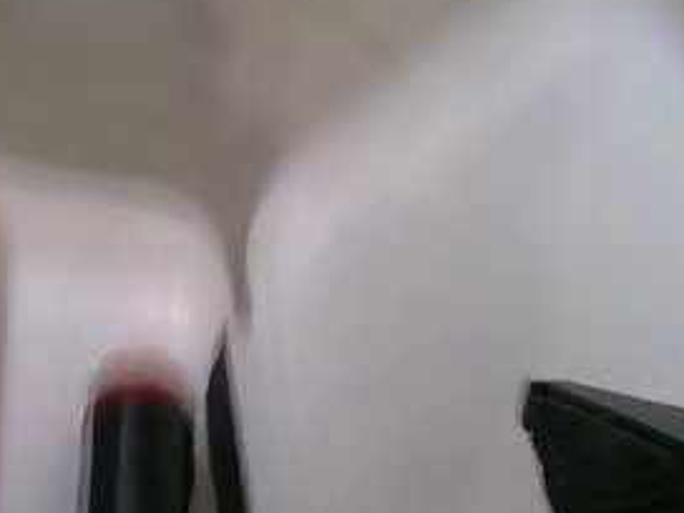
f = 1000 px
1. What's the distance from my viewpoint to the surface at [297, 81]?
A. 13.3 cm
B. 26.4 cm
B. 26.4 cm
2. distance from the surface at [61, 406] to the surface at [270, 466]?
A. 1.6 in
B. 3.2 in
A. 1.6 in
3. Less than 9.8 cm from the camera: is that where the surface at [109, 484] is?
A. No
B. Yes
A. No
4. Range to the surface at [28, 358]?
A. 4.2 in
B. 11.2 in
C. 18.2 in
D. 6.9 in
D. 6.9 in
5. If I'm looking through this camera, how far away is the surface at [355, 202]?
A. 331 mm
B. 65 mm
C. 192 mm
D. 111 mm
C. 192 mm
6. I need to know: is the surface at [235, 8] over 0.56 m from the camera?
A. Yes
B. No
B. No
